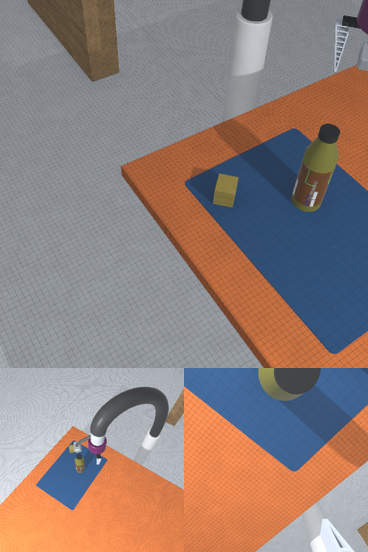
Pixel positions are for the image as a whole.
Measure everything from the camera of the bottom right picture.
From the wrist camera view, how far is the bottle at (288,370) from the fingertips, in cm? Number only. 10.3
